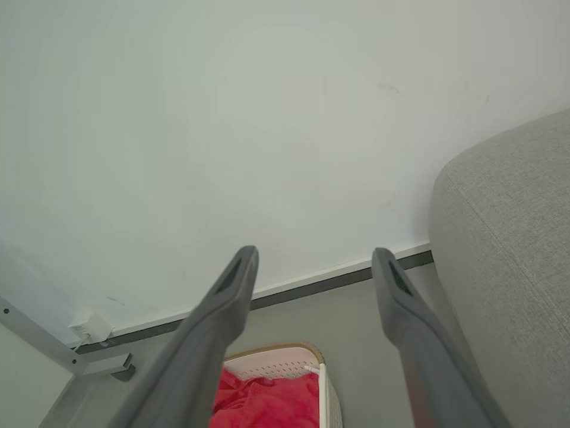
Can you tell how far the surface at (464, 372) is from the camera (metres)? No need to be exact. 0.06 metres
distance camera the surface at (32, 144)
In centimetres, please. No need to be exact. 66 centimetres
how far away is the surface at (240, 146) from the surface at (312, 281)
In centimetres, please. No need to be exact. 38 centimetres
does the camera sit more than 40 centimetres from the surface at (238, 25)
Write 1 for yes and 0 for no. 1
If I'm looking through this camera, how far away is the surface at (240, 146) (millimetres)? 606 millimetres
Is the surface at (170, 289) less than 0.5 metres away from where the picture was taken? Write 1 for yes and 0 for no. 0
